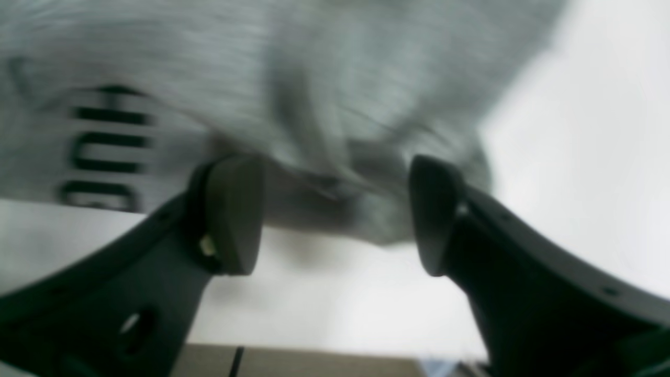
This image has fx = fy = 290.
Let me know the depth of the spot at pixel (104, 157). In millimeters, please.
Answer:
About 145 mm
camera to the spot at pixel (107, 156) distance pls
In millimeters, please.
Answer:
About 145 mm
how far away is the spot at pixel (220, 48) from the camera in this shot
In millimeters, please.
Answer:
About 136 mm
